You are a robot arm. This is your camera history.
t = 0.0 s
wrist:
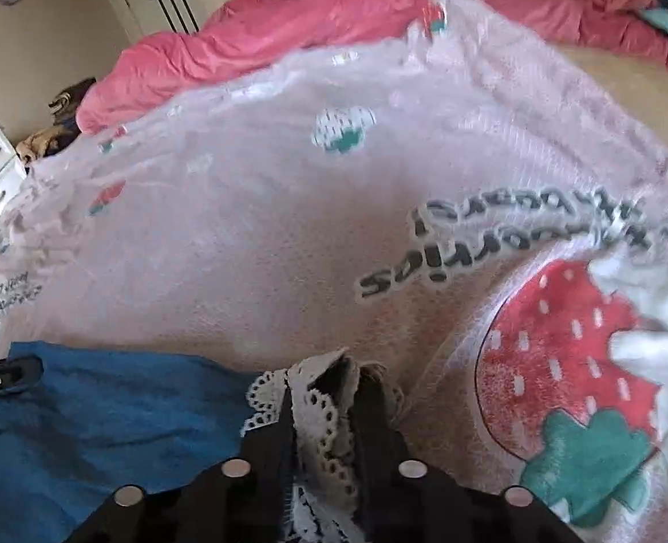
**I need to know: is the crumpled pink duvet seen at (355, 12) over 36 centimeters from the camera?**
Yes

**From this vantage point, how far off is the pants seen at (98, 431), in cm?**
About 14.2 centimeters

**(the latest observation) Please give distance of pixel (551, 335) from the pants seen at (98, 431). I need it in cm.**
About 22.0 centimeters

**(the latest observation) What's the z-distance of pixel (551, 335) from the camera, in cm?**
About 11.4 centimeters

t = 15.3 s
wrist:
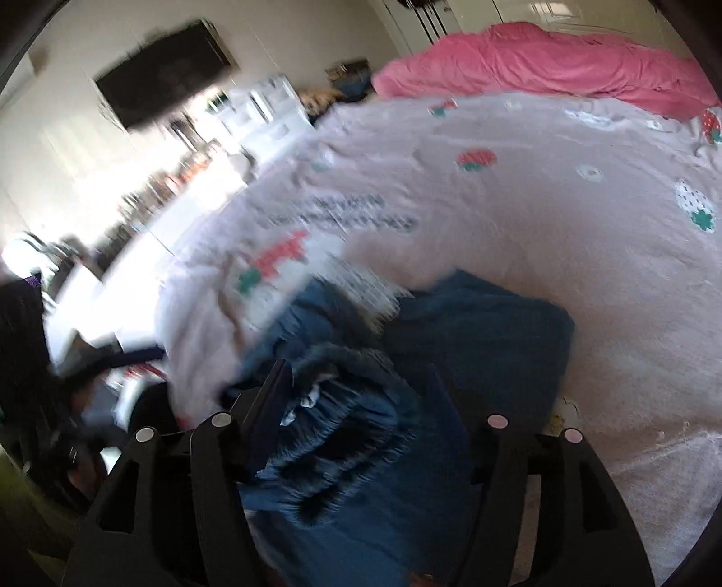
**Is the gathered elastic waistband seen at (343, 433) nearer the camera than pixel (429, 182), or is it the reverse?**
The gathered elastic waistband seen at (343, 433)

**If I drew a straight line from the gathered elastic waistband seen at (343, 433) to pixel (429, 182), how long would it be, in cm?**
About 29.2 centimeters

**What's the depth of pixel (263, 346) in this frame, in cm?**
About 19.9 centimeters

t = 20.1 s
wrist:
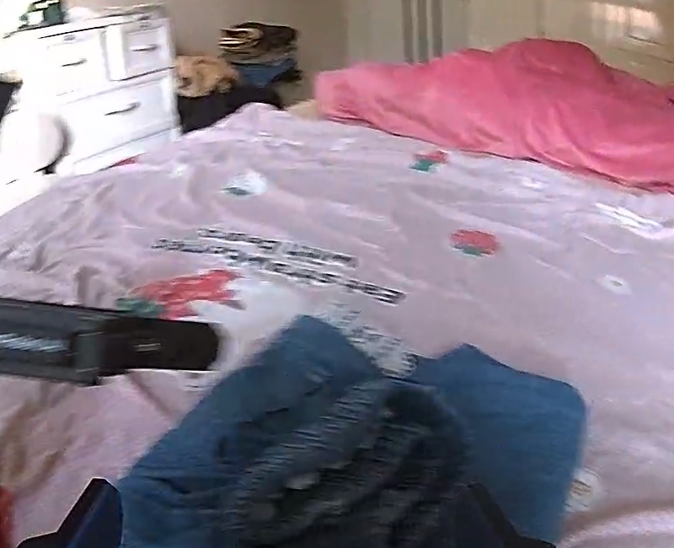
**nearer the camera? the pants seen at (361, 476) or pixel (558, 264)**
The pants seen at (361, 476)

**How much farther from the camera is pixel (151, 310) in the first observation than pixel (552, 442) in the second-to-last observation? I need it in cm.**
14.4 centimeters

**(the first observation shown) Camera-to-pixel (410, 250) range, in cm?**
About 17.3 centimeters

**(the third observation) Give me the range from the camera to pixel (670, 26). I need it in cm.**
About 201.8 centimeters

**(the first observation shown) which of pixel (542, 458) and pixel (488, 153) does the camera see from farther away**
Pixel (488, 153)

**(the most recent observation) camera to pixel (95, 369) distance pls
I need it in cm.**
About 12.7 centimeters

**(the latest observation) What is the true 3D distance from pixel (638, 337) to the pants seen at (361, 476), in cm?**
About 29.8 centimeters

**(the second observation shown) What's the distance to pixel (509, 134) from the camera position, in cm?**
About 31.4 centimeters

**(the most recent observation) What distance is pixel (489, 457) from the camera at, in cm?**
About 25.3 centimeters

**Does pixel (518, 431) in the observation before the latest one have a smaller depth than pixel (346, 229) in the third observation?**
Yes

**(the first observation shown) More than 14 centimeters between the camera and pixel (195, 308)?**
Yes

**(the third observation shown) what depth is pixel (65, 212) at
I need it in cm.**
About 62.1 centimeters

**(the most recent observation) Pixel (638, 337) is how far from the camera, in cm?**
About 37.7 centimeters

